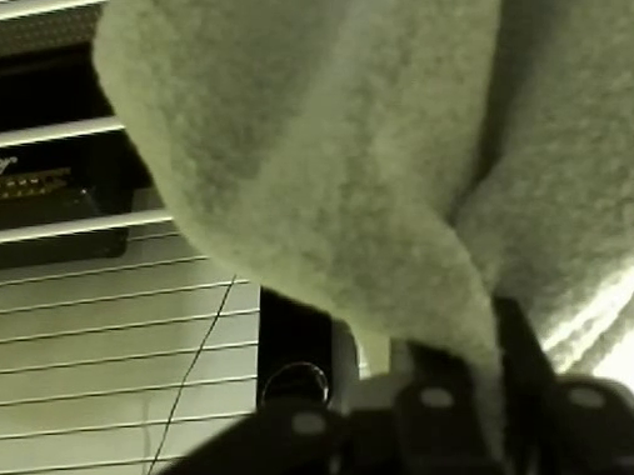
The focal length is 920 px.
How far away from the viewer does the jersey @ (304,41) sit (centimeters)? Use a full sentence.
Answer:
The range from the camera to the jersey @ (304,41) is 15.6 cm.
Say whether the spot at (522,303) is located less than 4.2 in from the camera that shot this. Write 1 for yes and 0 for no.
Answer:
0
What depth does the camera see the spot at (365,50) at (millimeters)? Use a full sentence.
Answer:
The estimated depth of the spot at (365,50) from the camera is 151 mm.
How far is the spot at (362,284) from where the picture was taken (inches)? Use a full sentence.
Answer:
From where the picture was taken, the spot at (362,284) is about 5.8 in away.
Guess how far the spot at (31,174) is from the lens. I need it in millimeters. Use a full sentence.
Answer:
In camera coordinates, the spot at (31,174) has a depth of 1701 mm.
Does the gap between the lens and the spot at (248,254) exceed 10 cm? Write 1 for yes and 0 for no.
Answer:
1
